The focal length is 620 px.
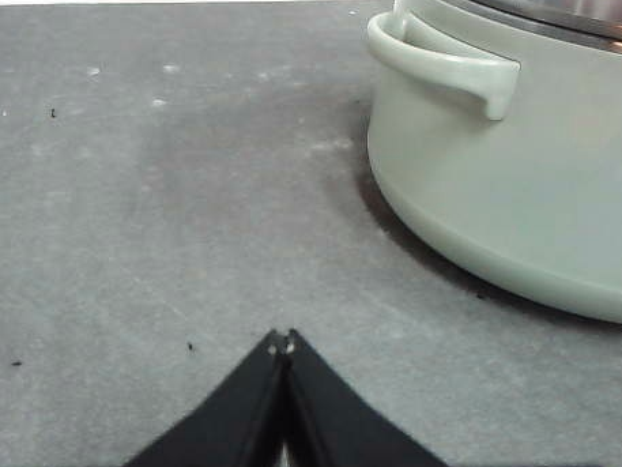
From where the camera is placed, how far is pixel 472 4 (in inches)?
10.17

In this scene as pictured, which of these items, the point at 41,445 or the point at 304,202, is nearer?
the point at 41,445

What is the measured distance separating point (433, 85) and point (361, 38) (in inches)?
14.79

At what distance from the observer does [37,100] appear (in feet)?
1.522

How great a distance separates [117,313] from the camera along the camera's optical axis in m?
0.289

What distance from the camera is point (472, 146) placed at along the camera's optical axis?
275mm

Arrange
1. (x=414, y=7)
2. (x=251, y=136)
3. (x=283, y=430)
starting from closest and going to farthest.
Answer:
(x=283, y=430) → (x=414, y=7) → (x=251, y=136)

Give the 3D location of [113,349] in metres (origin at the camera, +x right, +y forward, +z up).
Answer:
(-0.087, 0.271, -0.051)

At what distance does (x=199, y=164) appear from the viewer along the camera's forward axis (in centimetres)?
40.6

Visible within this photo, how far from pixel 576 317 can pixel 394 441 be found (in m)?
0.256

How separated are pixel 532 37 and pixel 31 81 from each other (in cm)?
40.2

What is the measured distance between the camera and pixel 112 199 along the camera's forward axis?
0.365 metres

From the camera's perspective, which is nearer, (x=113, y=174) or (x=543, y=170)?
(x=543, y=170)

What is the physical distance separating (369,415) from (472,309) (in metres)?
0.230

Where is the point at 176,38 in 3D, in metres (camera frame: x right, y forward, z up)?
(-0.131, 0.594, 0.190)

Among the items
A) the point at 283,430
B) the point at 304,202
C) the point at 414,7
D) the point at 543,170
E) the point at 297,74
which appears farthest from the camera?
the point at 297,74

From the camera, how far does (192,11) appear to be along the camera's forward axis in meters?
0.666

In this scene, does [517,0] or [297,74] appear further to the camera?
[297,74]

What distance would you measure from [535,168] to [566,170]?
1.2 cm

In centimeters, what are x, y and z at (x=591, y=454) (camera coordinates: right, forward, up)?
(10.9, 24.9, -8.6)

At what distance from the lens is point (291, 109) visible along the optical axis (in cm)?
48.6

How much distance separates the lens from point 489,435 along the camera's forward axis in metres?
0.253

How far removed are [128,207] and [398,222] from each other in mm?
159
